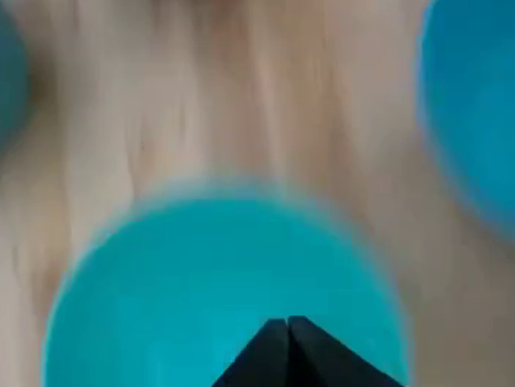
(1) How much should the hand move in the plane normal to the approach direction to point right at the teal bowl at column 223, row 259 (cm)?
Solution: Move 1.8 cm to the left and 2.5 cm down.
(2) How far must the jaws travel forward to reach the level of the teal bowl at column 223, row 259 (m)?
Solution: 0.120 m more.
